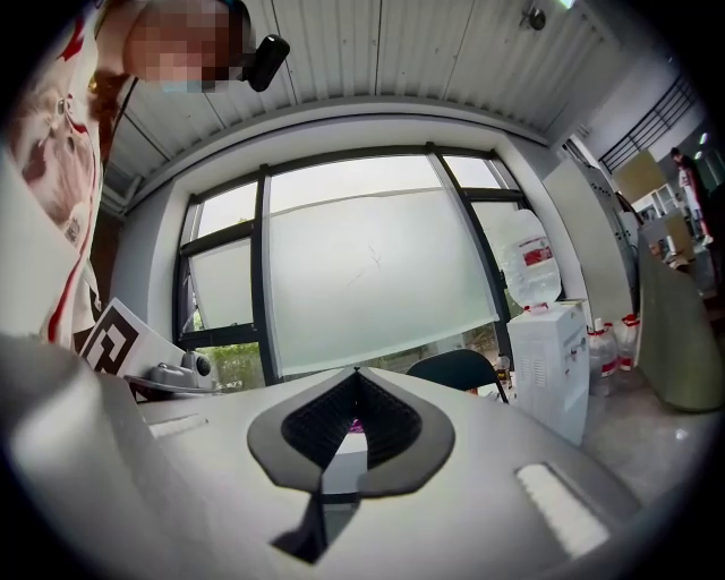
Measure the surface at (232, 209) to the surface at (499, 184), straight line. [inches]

About 109.1in

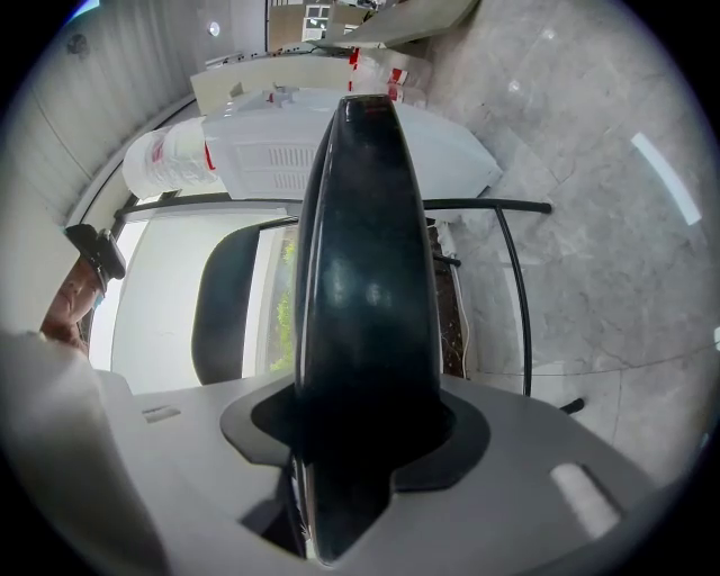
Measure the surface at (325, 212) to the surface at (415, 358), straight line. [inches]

About 3.1in

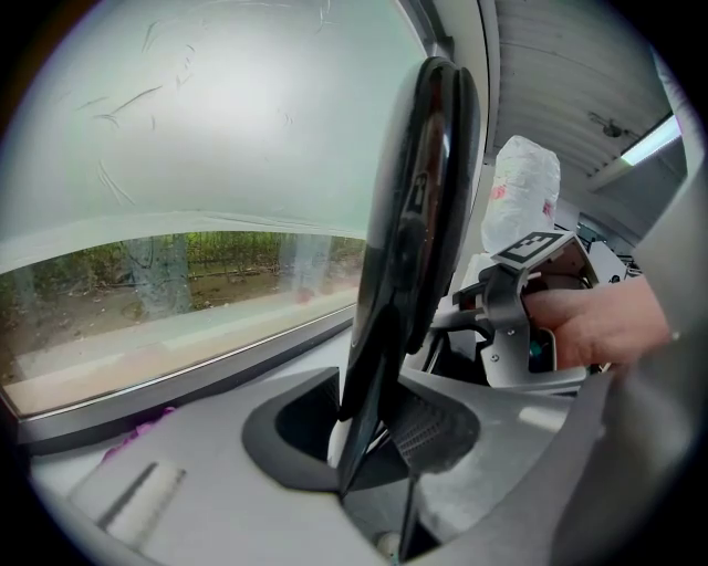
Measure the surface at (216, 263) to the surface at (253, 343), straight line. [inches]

About 10.2in

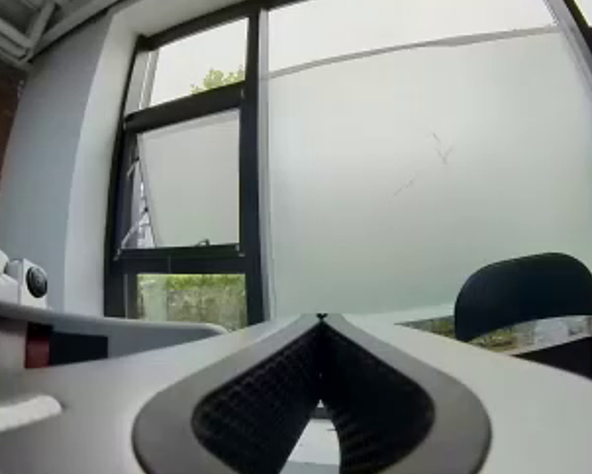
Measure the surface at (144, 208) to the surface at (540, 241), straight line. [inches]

About 75.6in

